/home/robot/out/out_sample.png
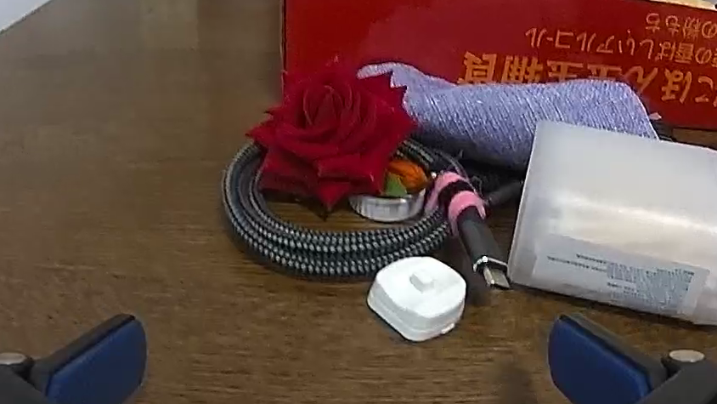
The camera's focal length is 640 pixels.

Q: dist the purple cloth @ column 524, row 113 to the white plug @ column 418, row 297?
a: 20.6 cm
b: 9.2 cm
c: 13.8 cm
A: b
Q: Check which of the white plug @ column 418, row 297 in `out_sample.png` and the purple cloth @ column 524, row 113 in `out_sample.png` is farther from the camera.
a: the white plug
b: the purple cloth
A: b
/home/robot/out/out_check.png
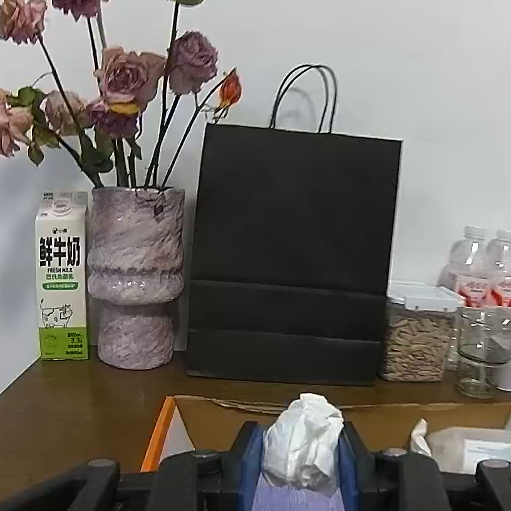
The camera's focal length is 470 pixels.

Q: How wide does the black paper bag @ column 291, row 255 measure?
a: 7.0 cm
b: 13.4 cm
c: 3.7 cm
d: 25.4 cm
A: d
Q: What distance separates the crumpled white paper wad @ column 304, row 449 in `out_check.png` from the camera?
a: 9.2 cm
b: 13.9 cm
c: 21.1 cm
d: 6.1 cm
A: b
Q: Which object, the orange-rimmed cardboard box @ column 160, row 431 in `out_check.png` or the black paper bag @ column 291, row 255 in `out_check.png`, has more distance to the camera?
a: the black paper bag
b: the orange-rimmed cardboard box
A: a
